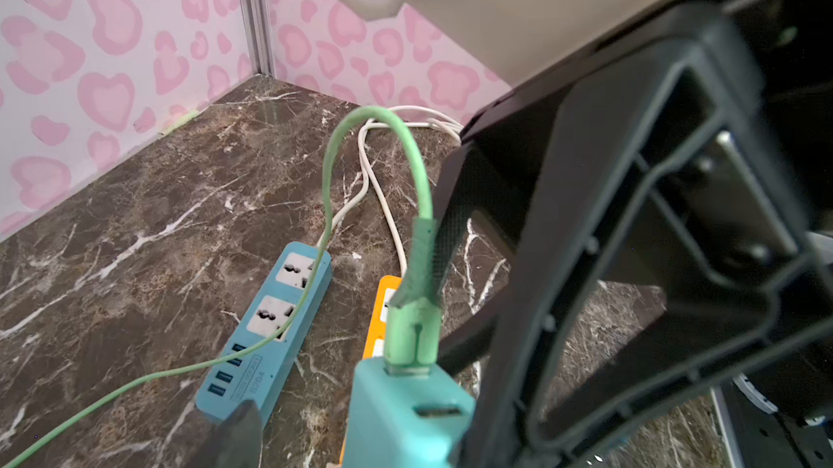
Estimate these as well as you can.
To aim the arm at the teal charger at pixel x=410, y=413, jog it 7 millimeters to the right and 22 millimeters up.
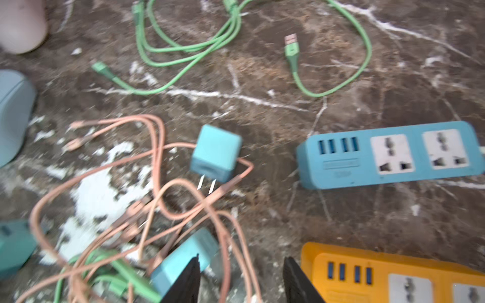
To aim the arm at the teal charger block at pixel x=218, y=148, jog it 23 millimeters to the left and 17 millimeters up.
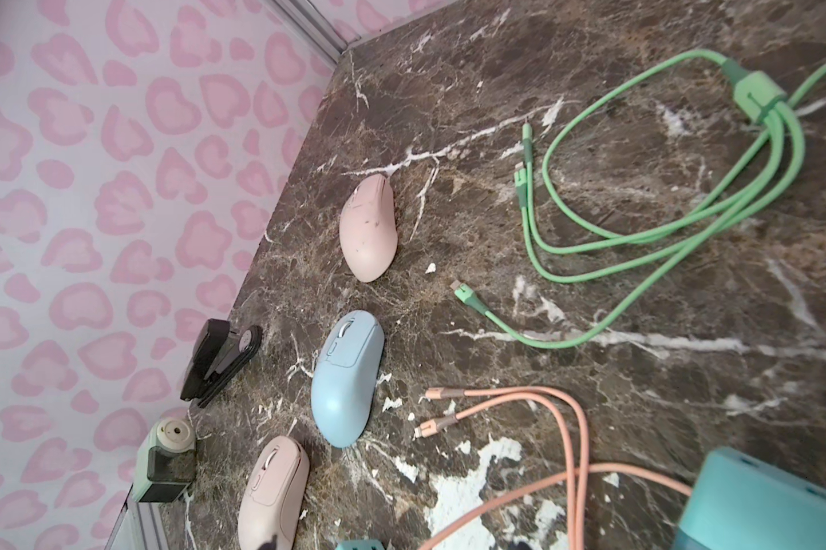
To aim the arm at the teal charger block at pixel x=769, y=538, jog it 134 millimeters to the right and 43 millimeters down.
